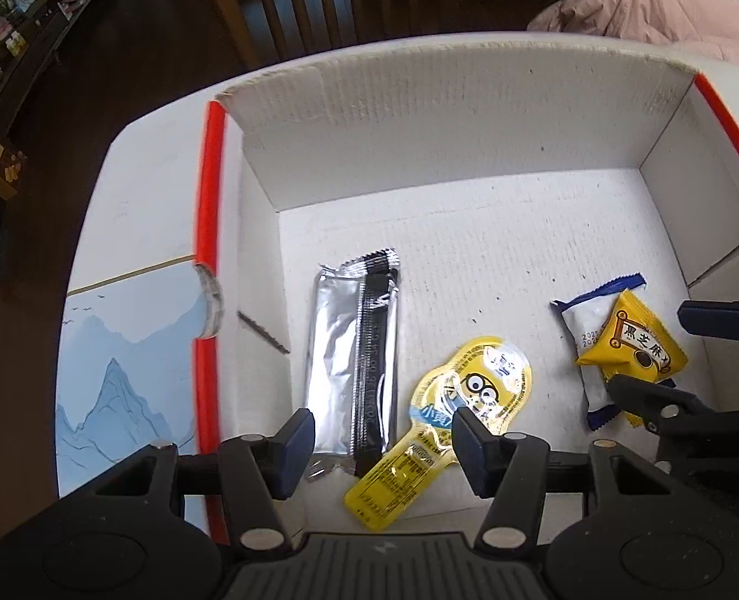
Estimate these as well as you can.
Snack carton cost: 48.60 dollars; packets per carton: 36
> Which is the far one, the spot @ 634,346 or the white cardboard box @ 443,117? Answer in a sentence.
The white cardboard box is further.
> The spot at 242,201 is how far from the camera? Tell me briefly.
20 centimeters from the camera.
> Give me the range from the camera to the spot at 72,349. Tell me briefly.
Roughly 26 centimeters from the viewpoint.
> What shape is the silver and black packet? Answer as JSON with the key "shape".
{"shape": "long rectangle"}
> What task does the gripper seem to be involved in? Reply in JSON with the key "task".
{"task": "picking up or placing small packaged items in an open box"}
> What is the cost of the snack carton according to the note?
48.60 dollars
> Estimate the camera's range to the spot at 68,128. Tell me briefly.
Roughly 150 centimeters.
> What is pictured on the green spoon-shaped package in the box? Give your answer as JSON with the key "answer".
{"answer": "The spoon-shaped package is yellow, not green, and it shows a cartoon face with glasses."}
